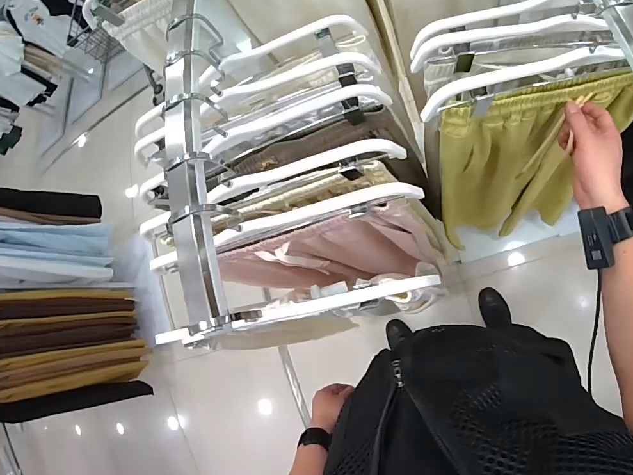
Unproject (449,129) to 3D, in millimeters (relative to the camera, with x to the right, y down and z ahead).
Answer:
(150, -129, 431)

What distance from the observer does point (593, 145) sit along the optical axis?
0.369m

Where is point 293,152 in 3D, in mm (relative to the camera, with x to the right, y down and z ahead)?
(-35, -113, 525)

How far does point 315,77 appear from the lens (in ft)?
1.795

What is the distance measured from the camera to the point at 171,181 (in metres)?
0.334

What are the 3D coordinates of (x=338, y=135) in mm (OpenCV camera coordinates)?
(24, -131, 497)

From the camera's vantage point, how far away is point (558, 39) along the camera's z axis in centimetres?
41.1

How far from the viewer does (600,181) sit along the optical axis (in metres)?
0.362

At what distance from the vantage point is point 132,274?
1764 mm

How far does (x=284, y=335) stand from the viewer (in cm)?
70.8

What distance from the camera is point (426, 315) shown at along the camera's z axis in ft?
4.758

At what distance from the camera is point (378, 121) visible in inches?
18.78
